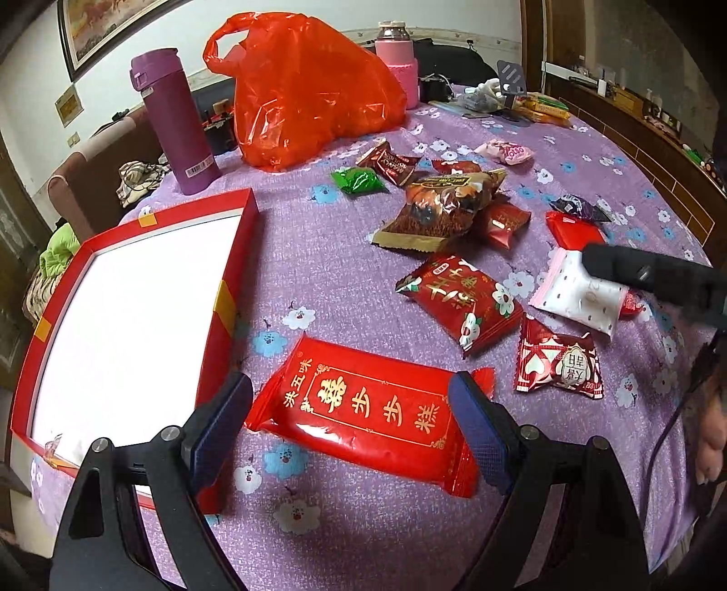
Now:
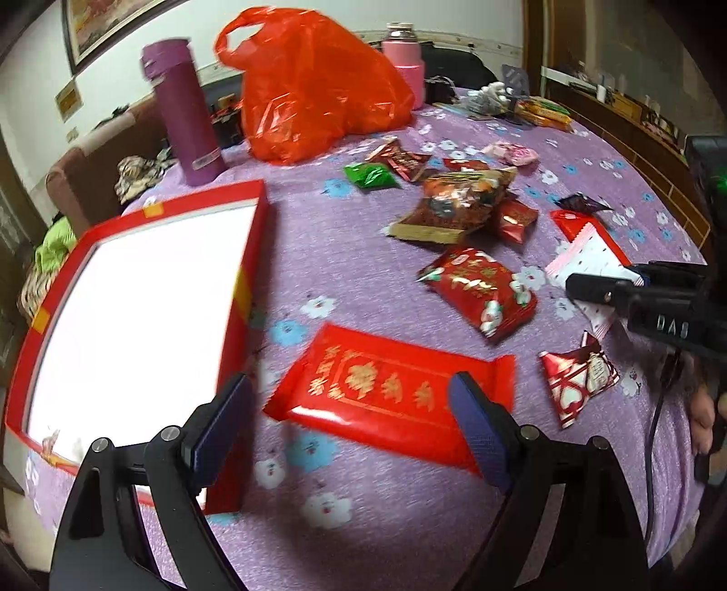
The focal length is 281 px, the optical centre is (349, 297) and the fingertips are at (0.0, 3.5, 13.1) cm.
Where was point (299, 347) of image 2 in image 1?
[279, 358]
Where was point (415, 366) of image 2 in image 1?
[388, 380]
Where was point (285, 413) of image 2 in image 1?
[259, 425]
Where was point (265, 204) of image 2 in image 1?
[253, 213]
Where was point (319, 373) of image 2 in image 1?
[293, 386]
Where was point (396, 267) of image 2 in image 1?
[378, 276]
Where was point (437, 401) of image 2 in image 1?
[406, 416]
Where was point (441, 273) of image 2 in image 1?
[420, 284]
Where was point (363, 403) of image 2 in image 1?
[333, 416]
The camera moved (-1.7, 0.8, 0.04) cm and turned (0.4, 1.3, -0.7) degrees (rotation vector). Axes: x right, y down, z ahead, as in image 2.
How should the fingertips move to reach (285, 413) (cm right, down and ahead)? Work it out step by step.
Same point in image 1: (259, 425)
Lens distortion: too large to triangulate
Depth ≈ 12.3 cm
Right of the camera ≈ -3.1 cm
Down from the camera ≈ 5.5 cm
From the fingertips = (right, down, depth) - fingertips = (-3.1, 5.5, 12.3) - (0.0, 3.5, 13.1) = (-3.1, 2.0, -0.8) cm
Between the fingers? maybe
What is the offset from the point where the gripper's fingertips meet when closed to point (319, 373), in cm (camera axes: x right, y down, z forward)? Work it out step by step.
Same point in image 1: (293, 386)
Lens distortion: small
Without the rotation = (293, 386) rotated by (-0.4, -1.3, 0.7) degrees = (285, 388)
Shift in x = 285 - 319 = -34 px
Pixels from centre = 285 - 349 = -64 px
Depth = (focal length · move right - pixels from centre · move ahead) / shift = (281 · (-1.7) - (-64) · 0.04) / (-34) = (-477.7 - (-2.56)) / (-34) = -475.14 / (-34) = 14.0 cm
Right of the camera ≈ -1.6 cm
Down from the camera ≈ 3.9 cm
From the fingertips = (right, down, depth) - fingertips = (-1.6, 3.9, 14.0) - (0.0, 3.5, 13.1) = (-1.6, 0.4, 0.9) cm
Between the fingers? maybe
